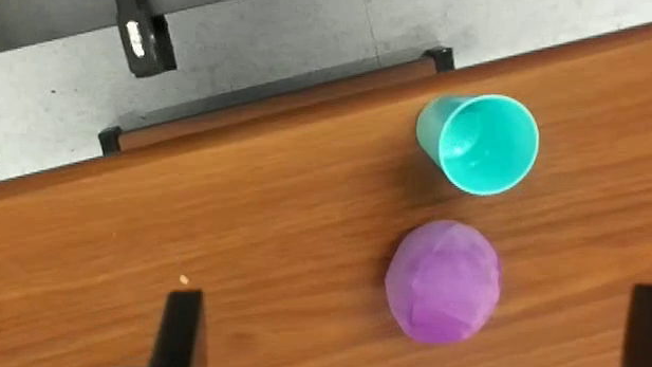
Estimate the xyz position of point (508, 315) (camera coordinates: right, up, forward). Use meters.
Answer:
(0.115, -0.084, 0.491)

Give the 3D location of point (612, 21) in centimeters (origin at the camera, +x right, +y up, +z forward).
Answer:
(43.4, 24.4, 122.6)

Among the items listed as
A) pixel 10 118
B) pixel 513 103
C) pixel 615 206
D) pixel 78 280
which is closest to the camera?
pixel 513 103

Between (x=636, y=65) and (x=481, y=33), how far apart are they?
2.480 ft

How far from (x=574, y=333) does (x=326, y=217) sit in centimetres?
18.0

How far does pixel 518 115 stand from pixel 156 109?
0.848 meters

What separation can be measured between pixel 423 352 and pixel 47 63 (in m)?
0.845

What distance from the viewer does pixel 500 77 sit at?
0.461 meters

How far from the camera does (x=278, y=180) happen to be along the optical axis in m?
0.454

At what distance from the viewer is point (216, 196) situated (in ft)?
1.478

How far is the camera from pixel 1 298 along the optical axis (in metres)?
0.443

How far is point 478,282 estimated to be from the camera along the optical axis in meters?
0.432

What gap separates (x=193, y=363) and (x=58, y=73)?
1.093 metres

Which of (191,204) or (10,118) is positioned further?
(10,118)

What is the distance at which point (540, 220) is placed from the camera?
48.1 cm

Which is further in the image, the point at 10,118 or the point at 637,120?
the point at 10,118

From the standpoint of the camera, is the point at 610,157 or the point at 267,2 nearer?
the point at 610,157

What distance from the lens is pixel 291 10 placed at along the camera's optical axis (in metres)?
1.165

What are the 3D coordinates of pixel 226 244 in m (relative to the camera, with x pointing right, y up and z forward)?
(-0.059, -0.037, 0.457)

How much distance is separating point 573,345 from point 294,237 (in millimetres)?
195

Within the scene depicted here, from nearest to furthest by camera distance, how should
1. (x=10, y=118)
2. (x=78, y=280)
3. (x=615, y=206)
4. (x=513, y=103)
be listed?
(x=513, y=103), (x=78, y=280), (x=615, y=206), (x=10, y=118)

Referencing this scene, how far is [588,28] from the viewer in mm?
1222

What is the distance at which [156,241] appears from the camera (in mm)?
451
